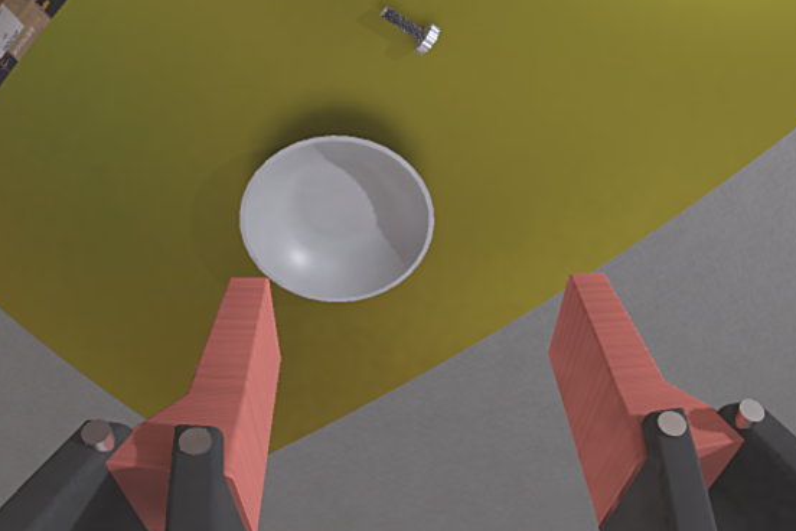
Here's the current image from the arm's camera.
The left/right gap between the gripper fingers and pixel column 511, row 81 measures 8.3cm to the right.
Measured against the claw, the bowl at column 336, row 218 lies left.
To be in line with pixel column 782, row 173, the fingertips should slide 33.5cm to the right.
Horizontally, pixel column 652, row 297 is offset from the gripper to the right.
